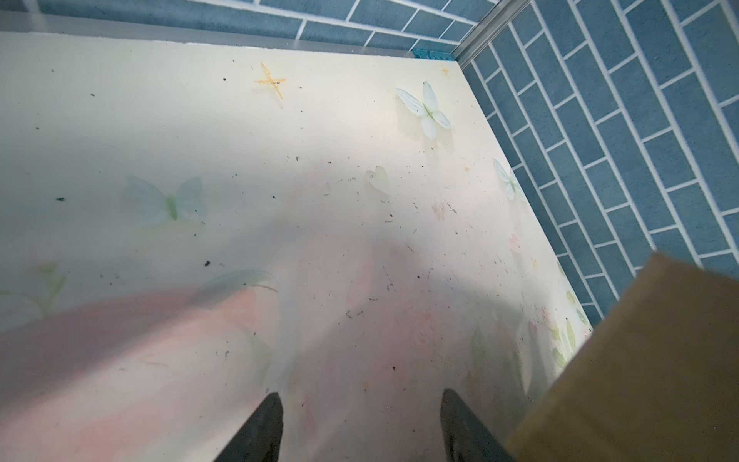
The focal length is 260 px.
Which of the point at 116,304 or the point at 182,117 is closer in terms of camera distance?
the point at 116,304

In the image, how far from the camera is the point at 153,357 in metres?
0.14

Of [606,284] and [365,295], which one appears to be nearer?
[365,295]

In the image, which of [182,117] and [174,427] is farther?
[182,117]

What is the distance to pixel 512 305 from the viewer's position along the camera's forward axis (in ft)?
1.27

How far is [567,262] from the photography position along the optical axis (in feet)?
1.97

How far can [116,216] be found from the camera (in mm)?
153

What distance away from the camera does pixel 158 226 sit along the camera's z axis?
16.3 cm

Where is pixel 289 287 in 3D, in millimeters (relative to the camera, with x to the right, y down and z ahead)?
(-54, 25, 200)

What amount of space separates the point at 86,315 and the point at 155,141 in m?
0.11

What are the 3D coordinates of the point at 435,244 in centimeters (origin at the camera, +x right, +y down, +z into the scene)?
(9.4, -0.9, 32.0)

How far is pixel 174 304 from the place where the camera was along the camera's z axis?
0.514 feet

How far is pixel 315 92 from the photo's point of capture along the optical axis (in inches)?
10.83

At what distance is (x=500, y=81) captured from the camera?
0.56 meters

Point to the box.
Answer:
[640,380]

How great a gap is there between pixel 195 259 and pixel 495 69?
0.67m

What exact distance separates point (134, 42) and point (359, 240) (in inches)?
8.55

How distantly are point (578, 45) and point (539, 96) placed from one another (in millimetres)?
82
